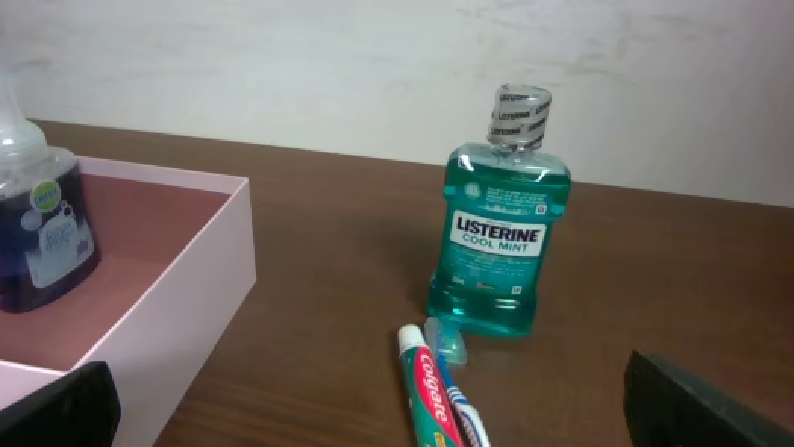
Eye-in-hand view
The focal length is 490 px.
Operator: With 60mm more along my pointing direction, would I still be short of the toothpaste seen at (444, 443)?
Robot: yes
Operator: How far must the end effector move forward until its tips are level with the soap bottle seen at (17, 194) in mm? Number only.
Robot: 224
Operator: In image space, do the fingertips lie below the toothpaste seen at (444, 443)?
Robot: no
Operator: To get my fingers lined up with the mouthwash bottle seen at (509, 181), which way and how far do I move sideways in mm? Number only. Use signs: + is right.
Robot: 93
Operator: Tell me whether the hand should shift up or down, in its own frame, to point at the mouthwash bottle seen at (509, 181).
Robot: down
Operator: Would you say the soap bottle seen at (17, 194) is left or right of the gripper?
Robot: left
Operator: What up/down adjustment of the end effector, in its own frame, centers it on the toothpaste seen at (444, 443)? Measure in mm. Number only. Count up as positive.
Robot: -150
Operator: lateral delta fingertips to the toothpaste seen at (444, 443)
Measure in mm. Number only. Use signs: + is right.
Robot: 48
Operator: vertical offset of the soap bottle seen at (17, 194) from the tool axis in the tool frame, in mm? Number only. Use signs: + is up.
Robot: -55
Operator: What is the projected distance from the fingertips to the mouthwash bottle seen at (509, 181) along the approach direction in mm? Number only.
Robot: 203
